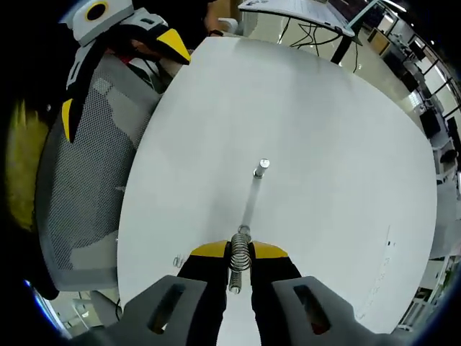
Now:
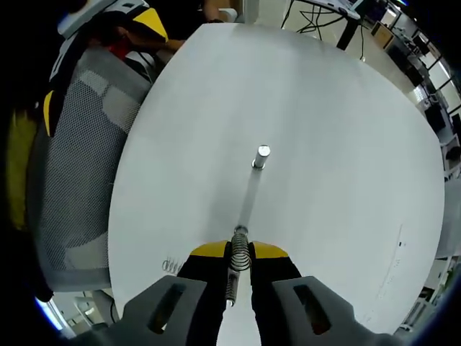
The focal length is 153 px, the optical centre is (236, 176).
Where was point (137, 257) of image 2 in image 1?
[147, 256]
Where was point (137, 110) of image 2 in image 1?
[147, 120]
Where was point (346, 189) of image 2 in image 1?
[336, 194]
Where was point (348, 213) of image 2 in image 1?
[338, 215]
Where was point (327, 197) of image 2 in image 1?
[319, 200]
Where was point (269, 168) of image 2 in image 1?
[268, 174]
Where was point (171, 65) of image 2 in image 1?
[179, 78]
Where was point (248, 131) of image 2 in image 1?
[249, 143]
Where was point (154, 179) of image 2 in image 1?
[165, 185]
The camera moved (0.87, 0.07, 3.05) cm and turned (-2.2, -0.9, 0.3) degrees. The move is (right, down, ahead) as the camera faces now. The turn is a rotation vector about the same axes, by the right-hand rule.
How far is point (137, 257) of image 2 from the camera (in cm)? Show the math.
In image 1: (147, 256)
Lens distortion: too large to triangulate
Depth by eye: about 17.6 cm
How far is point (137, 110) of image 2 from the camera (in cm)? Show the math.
In image 1: (147, 120)
Lens distortion: too large to triangulate
Depth by eye: about 22.7 cm
